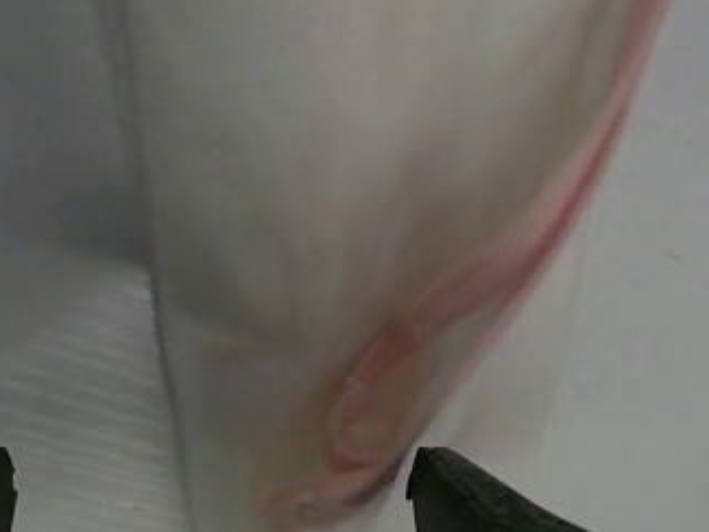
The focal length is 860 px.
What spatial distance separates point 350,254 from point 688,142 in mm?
77

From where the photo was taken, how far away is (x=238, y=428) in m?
0.171

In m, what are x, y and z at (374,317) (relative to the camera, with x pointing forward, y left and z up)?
(0.174, -0.004, -0.011)

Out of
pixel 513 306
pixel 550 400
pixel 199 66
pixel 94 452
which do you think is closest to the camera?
pixel 199 66

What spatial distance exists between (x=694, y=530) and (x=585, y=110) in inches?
6.30

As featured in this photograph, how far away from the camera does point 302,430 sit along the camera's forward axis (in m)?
0.176

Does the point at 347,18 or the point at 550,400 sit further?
the point at 550,400

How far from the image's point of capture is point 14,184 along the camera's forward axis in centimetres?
13.1

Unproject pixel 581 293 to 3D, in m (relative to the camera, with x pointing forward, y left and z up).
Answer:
(0.197, -0.050, -0.007)

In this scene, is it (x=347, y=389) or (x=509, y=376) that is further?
(x=509, y=376)

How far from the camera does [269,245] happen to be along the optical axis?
0.514 feet

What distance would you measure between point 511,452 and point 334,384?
0.059 meters

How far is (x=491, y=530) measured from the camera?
107 mm

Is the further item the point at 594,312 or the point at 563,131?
the point at 594,312

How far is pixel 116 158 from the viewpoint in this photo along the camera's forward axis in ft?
0.450

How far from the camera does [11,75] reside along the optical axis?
12.5 cm

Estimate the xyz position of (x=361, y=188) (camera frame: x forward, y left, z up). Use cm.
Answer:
(16.0, -0.1, 1.4)

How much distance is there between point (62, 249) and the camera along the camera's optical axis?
0.140 meters

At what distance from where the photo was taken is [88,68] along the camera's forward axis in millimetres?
129

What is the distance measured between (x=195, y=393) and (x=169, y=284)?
2.5cm

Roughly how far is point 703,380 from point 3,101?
18.7cm

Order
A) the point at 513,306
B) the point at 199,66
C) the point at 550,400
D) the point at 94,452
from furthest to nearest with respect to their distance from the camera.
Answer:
the point at 550,400 > the point at 513,306 > the point at 94,452 > the point at 199,66

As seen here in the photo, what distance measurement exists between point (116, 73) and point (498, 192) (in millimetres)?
78
